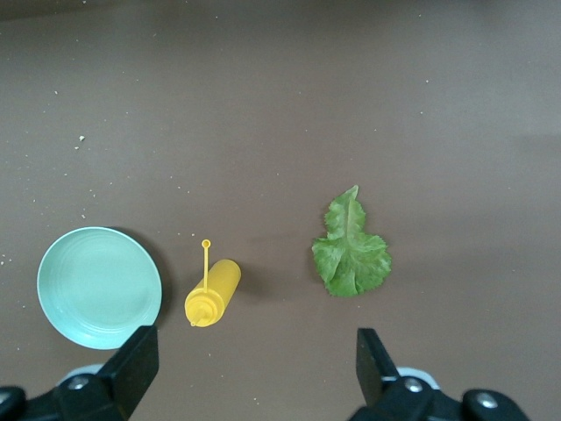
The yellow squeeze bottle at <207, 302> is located 24 centimetres from the end effector's fingertips.
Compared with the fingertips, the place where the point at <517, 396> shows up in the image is lower.
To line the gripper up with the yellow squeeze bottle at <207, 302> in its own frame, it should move 7 centimetres to the left and 7 centimetres down.
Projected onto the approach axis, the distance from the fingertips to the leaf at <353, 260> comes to 35 centimetres.
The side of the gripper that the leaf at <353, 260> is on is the right.
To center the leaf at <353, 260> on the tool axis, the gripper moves 12 centimetres to the right and 6 centimetres down.
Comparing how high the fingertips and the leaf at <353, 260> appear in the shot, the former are lower.
